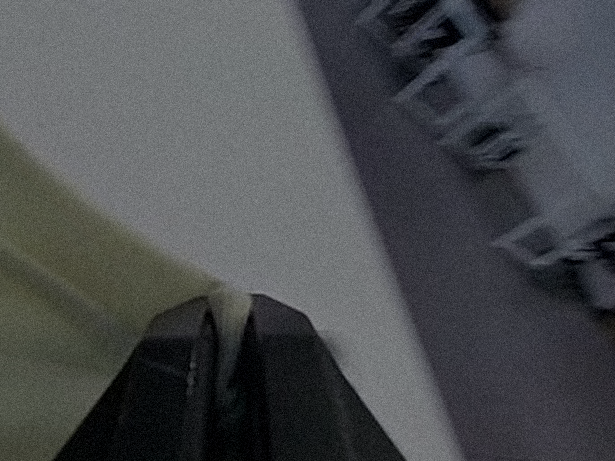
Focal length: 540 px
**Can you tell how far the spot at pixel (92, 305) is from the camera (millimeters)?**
105 mm

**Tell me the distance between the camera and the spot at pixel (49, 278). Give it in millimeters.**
110 mm

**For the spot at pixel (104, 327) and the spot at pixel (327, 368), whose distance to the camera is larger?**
The spot at pixel (104, 327)

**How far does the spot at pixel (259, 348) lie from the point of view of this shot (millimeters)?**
74 mm

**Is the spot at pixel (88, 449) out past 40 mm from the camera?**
Yes

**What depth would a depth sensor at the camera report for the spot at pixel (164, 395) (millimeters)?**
64 mm

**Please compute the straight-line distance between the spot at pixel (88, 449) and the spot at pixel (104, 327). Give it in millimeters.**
48 mm

